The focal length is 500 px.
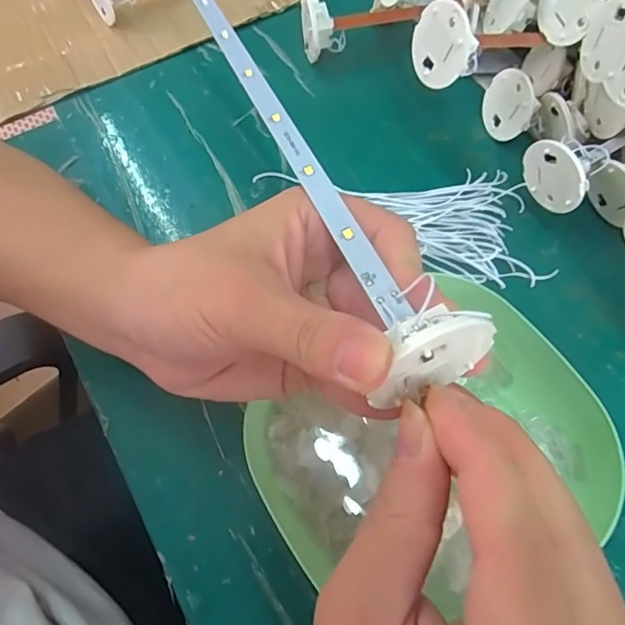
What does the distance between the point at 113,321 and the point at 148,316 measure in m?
0.025

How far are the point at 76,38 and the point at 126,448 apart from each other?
0.979 ft

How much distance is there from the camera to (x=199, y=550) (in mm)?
224

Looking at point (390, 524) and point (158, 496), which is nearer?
point (390, 524)

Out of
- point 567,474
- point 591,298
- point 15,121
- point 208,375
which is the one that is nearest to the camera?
point 208,375

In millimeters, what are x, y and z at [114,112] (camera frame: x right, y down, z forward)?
(-130, -132, 332)

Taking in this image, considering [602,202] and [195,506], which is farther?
[602,202]

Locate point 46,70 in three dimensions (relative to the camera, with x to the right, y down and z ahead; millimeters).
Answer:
(-182, -166, 345)

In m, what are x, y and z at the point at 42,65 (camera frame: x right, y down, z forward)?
(-0.184, -0.169, 0.345)

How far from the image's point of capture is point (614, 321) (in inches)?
10.27

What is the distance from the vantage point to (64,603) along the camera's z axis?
13.63 inches

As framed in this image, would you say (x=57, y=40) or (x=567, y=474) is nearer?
(x=567, y=474)

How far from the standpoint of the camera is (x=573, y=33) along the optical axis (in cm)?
26.9

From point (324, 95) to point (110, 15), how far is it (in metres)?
0.160

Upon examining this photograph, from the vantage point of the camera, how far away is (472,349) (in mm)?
138

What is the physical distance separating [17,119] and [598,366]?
378mm

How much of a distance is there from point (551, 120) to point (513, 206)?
54 mm

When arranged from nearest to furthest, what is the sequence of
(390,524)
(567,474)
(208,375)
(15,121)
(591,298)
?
1. (390,524)
2. (208,375)
3. (567,474)
4. (591,298)
5. (15,121)

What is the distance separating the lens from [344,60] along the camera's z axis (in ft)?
1.140

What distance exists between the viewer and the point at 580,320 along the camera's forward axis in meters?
0.262

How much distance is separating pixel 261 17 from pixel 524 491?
36.7 centimetres

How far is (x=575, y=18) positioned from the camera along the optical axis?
0.872 feet

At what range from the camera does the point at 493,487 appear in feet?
0.357
